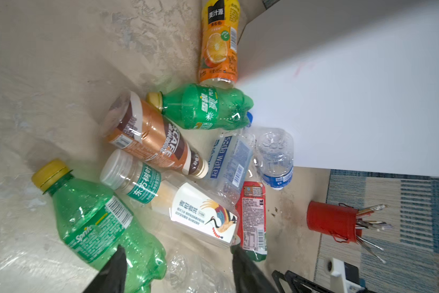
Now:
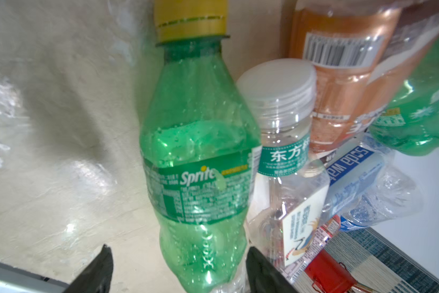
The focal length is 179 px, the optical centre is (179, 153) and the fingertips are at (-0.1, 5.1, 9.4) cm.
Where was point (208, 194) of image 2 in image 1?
[94, 237]
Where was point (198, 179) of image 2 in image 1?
[85, 234]
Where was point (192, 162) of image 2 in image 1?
[78, 229]
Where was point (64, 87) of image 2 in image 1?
[15, 236]
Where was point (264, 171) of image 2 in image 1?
[144, 201]
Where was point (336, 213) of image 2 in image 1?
[242, 183]
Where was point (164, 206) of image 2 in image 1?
[82, 257]
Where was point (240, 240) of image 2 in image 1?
[141, 245]
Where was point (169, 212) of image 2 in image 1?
[85, 258]
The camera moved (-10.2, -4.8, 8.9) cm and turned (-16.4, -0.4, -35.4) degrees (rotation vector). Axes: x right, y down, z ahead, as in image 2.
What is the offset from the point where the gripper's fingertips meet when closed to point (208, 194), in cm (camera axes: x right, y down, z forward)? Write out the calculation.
In image 1: (94, 237)
Lens distortion: small
Without the rotation = (94, 237) rotated by (16.4, 0.4, 35.4) degrees = (83, 124)
Shift in x = 83 - 208 = -125 px
Pixels from centre = 83 - 179 = -96 px
Depth = (focal length * move right - pixels from centre * move ahead) / shift = (179 * (-10.2) - (-96) * 8.9) / (-125) = (-1825.8 - (-854.4)) / (-125) = -971.4 / (-125) = 7.8 cm
Right of the camera = (x - centre x) * depth / focal length = (208 - 179) * 7.8 / 179 = 1.3 cm
Down from the camera = (y - centre y) * depth / focal length = (194 - 153) * 7.8 / 179 = 1.8 cm
From the fingertips = (right, down, depth) - fingertips = (1.3, 1.8, 7.8) - (-0.1, 5.1, 9.4) = (1.4, -3.3, -1.6) cm
Between the fingers? no
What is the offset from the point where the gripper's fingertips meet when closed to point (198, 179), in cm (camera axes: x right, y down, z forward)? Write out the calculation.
In image 1: (85, 234)
Lens distortion: small
Without the rotation = (85, 234) rotated by (16.4, 0.4, 35.4) degrees = (77, 117)
Shift in x = 77 - 198 = -121 px
Pixels from centre = 77 - 179 = -102 px
Depth = (focal length * move right - pixels from centre * move ahead) / shift = (179 * (-10.2) - (-102) * 8.9) / (-121) = (-1825.8 - (-907.8)) / (-121) = -918 / (-121) = 7.6 cm
Right of the camera = (x - centre x) * depth / focal length = (198 - 179) * 7.6 / 179 = 0.8 cm
Down from the camera = (y - centre y) * depth / focal length = (179 - 153) * 7.6 / 179 = 1.1 cm
From the fingertips = (right, down, depth) - fingertips = (0.8, 1.1, 7.6) - (-0.1, 5.1, 9.4) = (0.9, -4.0, -1.8) cm
Between the fingers? no
